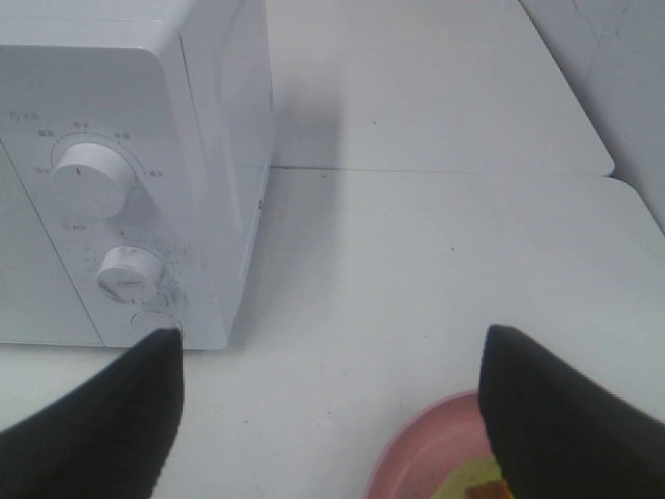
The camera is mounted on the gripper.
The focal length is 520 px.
Question: Taking min over x of the image's centre point and the pink plate seen at column 447, row 436, which would be picked, the centre or the object?
A. the object
B. the centre
Answer: B.

Question: From the viewpoint of someone looking out from the camera, is the pink plate seen at column 447, row 436 on their left or right?
A. right
B. left
Answer: A.

